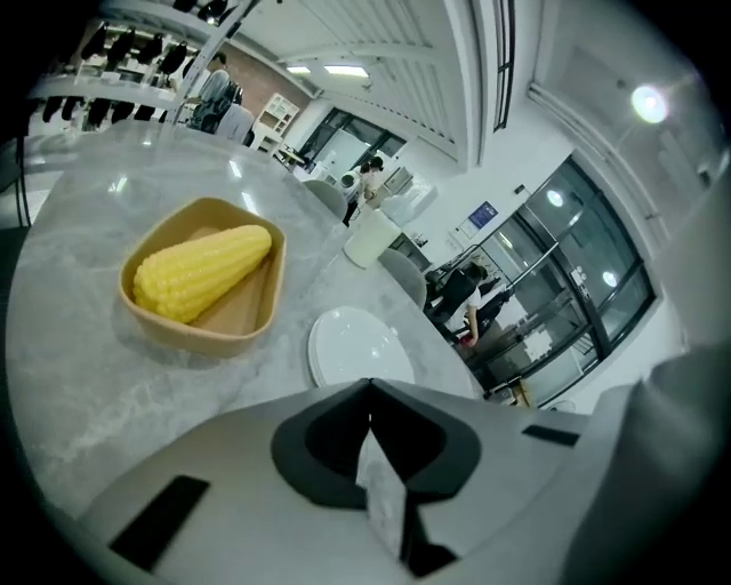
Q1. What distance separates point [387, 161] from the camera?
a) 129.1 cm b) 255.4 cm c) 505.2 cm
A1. b) 255.4 cm

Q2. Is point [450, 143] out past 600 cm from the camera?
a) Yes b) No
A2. b) No

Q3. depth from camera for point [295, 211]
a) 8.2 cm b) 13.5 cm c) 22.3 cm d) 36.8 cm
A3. d) 36.8 cm

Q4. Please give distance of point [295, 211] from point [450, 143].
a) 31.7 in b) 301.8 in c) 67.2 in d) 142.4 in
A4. d) 142.4 in

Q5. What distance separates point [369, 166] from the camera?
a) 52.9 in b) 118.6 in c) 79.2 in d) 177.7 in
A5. c) 79.2 in

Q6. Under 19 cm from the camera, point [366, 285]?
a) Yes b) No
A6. b) No

